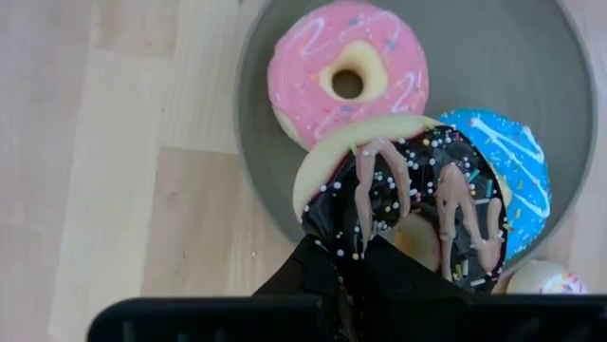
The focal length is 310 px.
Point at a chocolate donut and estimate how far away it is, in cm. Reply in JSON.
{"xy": [403, 166], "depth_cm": 8.8}
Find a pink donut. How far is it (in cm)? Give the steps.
Position in the image: (353, 37)
Endpoints: (270, 91), (419, 45)
Size in the image = √((419 − 270)² + (91 − 45)²) = 156 px
Physical size ≈ 7.4 cm
Depth = focal length × physical size ÷ size in the image = 310 × 7.4 ÷ 156 = 14.7 cm
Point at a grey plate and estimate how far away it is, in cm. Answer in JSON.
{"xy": [506, 56], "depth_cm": 17.0}
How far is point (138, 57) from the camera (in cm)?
16.4
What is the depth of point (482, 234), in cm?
9.5
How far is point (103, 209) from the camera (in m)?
0.160
